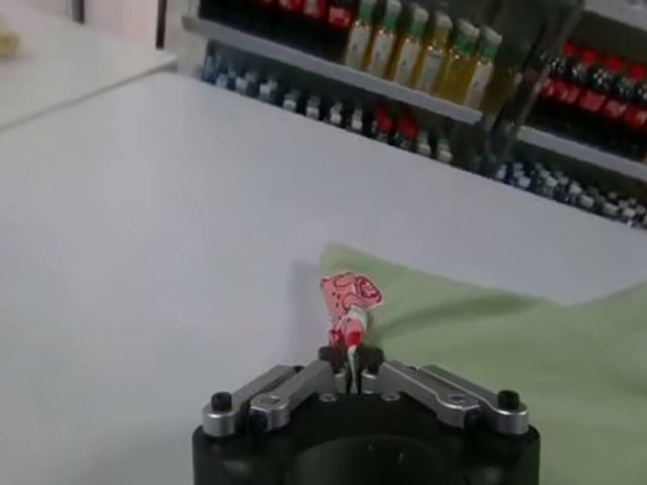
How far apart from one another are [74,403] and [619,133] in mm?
1543

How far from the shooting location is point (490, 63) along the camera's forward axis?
1.204 m

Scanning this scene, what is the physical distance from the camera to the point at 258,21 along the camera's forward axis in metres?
1.207

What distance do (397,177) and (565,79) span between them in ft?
3.505

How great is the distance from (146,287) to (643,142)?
1.547 meters

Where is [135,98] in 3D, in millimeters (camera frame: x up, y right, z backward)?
(133, -173, -397)

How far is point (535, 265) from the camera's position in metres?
0.377

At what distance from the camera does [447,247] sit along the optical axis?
355 millimetres

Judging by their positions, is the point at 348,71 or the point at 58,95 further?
the point at 348,71

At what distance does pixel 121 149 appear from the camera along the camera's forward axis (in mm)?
317

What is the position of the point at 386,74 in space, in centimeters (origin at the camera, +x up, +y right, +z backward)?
(48.8, 18.4, -125.5)

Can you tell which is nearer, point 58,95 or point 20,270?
point 20,270

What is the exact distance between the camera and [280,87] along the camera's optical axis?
1.348 meters

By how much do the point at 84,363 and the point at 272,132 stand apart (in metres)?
0.305

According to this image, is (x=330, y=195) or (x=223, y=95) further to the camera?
(x=223, y=95)

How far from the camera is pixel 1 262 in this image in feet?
0.662

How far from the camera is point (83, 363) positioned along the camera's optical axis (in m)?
0.175

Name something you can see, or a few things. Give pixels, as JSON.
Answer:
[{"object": "green cloth", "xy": [588, 356]}]
